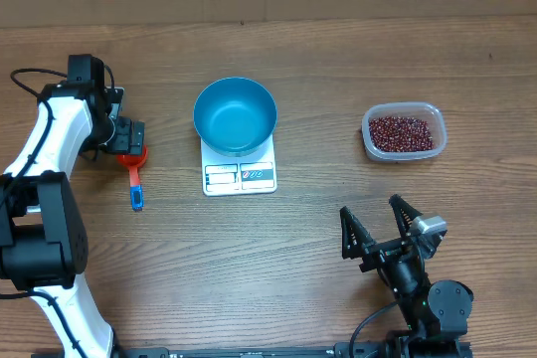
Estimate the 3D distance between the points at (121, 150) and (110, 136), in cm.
3.5
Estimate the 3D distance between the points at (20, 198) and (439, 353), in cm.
58.7
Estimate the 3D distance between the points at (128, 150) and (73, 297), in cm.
34.3
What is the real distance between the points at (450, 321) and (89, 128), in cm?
55.2
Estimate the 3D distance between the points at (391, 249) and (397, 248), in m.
0.01
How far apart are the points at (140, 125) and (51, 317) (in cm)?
40.4
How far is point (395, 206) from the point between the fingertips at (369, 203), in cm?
5.1
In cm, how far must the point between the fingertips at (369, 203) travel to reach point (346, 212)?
5.3
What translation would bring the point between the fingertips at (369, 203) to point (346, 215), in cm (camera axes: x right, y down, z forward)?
-4.4, 1.8, -2.5
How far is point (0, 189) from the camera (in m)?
0.48
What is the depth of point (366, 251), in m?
0.67
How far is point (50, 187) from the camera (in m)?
0.48
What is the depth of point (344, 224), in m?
0.73
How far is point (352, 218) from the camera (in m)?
0.71
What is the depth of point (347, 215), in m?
0.72
